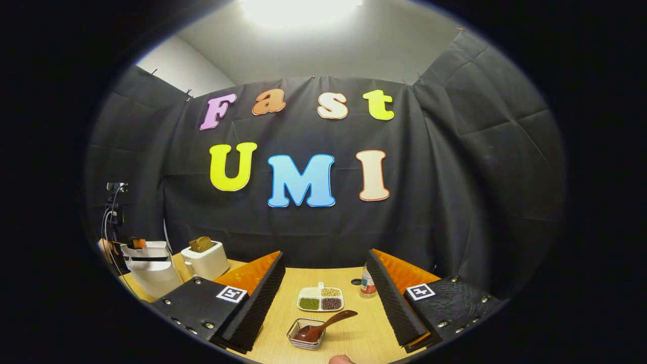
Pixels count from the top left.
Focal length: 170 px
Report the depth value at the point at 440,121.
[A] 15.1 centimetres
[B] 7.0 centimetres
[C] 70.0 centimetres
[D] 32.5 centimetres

C

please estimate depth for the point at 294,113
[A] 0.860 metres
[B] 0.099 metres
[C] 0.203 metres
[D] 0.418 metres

A

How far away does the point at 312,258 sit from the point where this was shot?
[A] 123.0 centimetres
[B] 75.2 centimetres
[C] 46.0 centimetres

B

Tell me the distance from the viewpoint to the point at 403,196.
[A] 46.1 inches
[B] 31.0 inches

B

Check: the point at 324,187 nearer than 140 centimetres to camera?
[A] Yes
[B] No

A

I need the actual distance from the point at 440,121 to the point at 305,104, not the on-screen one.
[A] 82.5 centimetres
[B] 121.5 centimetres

A

